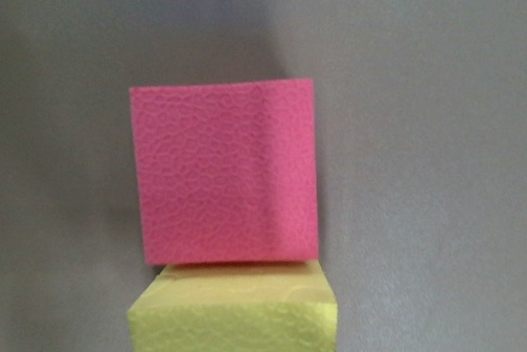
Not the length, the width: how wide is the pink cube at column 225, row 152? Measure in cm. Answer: 5.8 cm
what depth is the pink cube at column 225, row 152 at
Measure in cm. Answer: 13.1 cm
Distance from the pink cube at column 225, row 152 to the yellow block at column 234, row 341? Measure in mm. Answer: 58 mm
